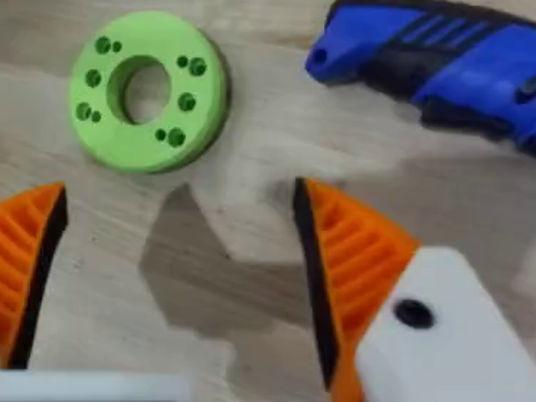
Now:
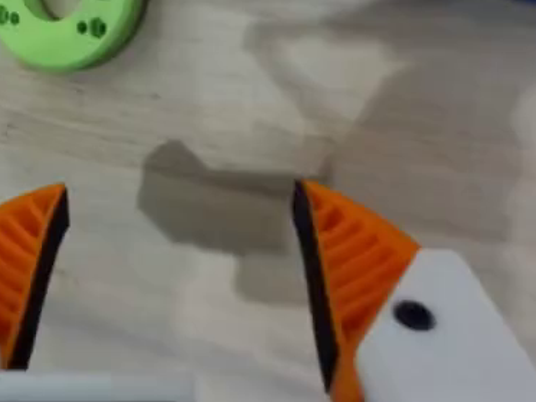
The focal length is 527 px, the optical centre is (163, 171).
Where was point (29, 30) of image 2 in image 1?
[107, 130]
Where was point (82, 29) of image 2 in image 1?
[161, 136]
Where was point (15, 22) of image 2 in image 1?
[95, 120]
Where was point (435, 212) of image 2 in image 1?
hidden
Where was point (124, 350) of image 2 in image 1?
out of view
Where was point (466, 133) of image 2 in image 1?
out of view
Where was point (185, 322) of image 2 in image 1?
out of view
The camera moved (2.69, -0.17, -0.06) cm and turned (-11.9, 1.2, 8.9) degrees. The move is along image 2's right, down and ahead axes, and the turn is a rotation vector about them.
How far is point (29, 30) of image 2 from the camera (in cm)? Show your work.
Same point in image 1: (107, 130)
Lens distortion: small
Without the rotation = (107, 130) rotated by (11.9, -1.2, -8.9) degrees = (79, 27)
Shift in x = 79 − 29 = 50 px
Pixels from centre = 79 − 163 = -84 px
Depth = (focal length × move right − pixels from centre × move ahead) / shift = (527 × 2.69 − (-84) × (-0.06)) / 50 = (1417.63 − 5.04) / 50 = 1412.59 / 50 = 28.3 cm
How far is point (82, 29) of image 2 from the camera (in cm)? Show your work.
Same point in image 1: (161, 136)
Lens distortion: small
Without the rotation = (161, 136) rotated by (11.9, -1.2, -8.9) degrees = (135, 25)
Shift in x = 135 − 82 = 53 px
Pixels from centre = 135 − 163 = -28 px
Depth = (focal length × move right − pixels from centre × move ahead) / shift = (527 × 2.69 − (-28) × (-0.06)) / 53 = (1417.63 − 1.68) / 53 = 1415.95 / 53 = 26.7 cm
